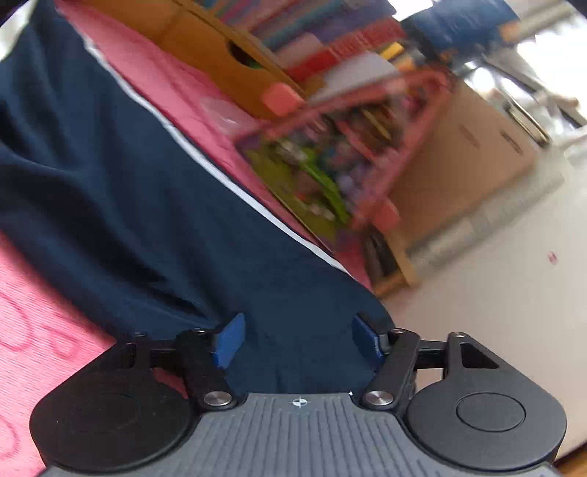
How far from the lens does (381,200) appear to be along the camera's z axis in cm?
30.5

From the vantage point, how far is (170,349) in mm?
78

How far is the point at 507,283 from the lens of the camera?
27.7 centimetres

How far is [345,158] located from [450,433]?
0.291 m

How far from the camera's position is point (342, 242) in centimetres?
34.6

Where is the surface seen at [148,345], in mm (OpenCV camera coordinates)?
(-51, 31, 79)

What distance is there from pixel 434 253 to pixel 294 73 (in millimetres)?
361

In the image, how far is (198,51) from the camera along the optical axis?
29.8 centimetres

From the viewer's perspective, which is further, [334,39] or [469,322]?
[334,39]

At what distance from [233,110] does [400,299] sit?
0.359m

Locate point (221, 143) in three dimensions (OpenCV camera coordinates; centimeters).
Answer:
(-8.5, -11.9, 27.1)

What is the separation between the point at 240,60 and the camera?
329mm

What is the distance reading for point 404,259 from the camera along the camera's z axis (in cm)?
36.3

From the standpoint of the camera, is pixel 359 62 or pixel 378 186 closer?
pixel 378 186

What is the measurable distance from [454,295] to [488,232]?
10.0 cm

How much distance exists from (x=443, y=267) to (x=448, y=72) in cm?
25.3

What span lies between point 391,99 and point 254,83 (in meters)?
0.221

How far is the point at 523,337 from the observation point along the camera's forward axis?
0.784 feet

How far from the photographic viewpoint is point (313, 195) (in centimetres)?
31.6

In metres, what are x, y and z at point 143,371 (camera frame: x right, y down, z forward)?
(-0.043, 0.032, 0.061)
